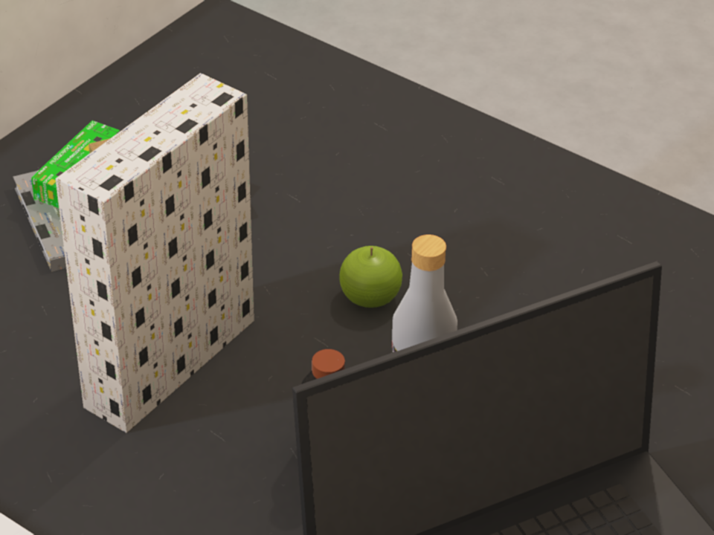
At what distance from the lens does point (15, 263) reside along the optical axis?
6.451 feet

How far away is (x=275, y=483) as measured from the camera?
1.740m

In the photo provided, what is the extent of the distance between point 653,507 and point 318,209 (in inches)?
21.29

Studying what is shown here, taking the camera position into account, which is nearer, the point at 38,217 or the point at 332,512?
the point at 332,512

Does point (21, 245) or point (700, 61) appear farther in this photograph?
point (700, 61)

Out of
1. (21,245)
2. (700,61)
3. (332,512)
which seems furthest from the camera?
(700,61)

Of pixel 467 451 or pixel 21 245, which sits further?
pixel 21 245

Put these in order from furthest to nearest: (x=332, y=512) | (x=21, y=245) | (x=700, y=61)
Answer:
(x=700, y=61) → (x=21, y=245) → (x=332, y=512)

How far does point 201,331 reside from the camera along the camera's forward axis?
1823mm

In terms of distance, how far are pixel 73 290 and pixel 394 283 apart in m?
0.357

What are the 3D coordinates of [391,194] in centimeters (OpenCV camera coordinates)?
(3.9, -8.2, 206.2)

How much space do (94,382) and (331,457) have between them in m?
0.310

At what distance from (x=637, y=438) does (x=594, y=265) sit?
11.25 inches

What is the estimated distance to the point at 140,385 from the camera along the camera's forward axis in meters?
1.768

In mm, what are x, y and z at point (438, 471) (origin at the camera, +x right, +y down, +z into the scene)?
(73, 182, 1639)

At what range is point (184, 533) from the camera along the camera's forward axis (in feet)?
5.551

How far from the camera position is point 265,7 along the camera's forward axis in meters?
3.997

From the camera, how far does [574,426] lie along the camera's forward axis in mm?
1692

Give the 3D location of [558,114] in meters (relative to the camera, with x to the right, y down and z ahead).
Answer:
(0.408, -0.309, 3.723)

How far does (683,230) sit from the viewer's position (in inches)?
79.61

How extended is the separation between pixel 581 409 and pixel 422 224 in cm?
40.6

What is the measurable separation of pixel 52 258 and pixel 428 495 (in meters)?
0.532

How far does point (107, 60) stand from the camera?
2.282m
